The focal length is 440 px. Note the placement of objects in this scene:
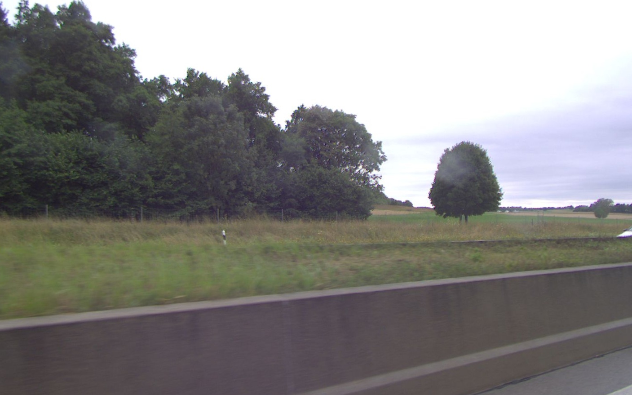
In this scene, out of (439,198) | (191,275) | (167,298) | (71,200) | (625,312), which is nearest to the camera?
(167,298)

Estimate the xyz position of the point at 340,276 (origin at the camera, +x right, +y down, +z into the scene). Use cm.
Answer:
(21, 65, 385)

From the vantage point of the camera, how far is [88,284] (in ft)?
9.07

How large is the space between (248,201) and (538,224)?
31632 mm

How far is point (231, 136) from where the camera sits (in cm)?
3791

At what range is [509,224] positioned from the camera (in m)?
46.5

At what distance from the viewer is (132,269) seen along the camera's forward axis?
3515 mm

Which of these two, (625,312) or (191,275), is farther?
(625,312)

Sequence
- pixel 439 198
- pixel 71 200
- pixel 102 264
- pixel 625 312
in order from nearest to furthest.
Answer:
pixel 102 264 → pixel 625 312 → pixel 71 200 → pixel 439 198

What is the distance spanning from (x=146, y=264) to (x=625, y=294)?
5658 millimetres

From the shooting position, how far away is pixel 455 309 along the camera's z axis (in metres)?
3.95

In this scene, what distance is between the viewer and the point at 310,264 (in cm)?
410

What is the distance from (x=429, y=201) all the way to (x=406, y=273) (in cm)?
5163

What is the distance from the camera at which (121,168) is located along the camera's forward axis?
32854mm

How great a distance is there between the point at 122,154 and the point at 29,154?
20.9 feet

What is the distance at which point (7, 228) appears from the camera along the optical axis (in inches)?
824

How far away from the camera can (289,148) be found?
159ft

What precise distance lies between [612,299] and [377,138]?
52.7m

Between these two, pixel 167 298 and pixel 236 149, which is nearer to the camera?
pixel 167 298

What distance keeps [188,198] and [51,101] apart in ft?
44.8

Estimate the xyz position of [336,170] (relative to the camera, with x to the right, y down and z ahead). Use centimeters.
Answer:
(198, -264, 4598)

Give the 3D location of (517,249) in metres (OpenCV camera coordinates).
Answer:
(3.31, 0.82, 7.63)

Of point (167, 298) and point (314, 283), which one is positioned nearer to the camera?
point (167, 298)
